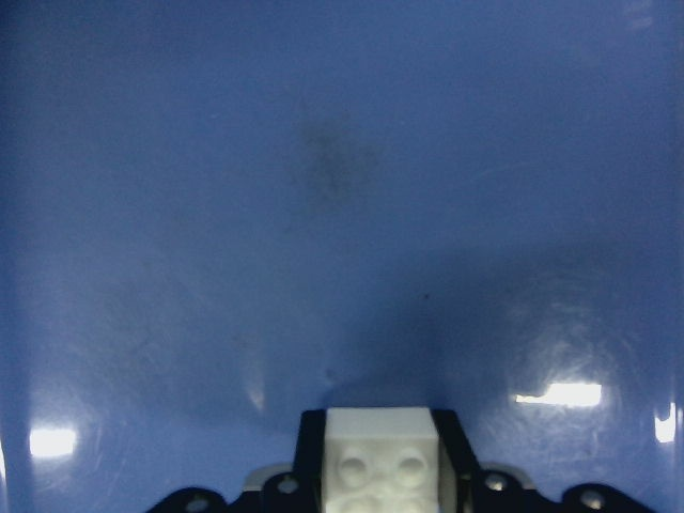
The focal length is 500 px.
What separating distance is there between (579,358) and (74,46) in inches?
7.22

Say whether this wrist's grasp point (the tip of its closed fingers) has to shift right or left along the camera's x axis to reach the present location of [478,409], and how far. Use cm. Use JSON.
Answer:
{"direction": "right", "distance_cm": 3.0}

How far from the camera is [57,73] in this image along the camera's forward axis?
15.2cm

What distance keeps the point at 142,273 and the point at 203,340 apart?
2.9 cm

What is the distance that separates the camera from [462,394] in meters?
0.156

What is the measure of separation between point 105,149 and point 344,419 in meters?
0.111

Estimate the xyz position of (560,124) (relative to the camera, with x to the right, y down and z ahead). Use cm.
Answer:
(6.5, -4.0, 14.9)

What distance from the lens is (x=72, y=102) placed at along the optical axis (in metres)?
0.153

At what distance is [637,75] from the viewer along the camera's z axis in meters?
0.147

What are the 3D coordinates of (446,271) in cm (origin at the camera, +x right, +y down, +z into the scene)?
(3.1, 0.4, 15.3)

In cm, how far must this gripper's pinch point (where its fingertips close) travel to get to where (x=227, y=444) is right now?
5.1

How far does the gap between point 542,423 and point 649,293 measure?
5.2cm

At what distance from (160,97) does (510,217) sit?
113 mm

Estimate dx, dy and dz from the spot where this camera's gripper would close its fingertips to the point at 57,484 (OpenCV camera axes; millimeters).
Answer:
(-108, 17, 3)

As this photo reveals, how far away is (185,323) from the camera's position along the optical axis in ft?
0.517

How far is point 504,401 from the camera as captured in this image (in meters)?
0.156

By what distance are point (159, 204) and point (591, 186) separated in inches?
5.22

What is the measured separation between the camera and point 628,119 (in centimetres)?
14.8

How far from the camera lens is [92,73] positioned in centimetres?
15.2

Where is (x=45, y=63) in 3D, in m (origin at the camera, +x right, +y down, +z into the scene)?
(-0.092, -0.060, 0.152)

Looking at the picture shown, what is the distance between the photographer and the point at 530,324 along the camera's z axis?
6.06 inches
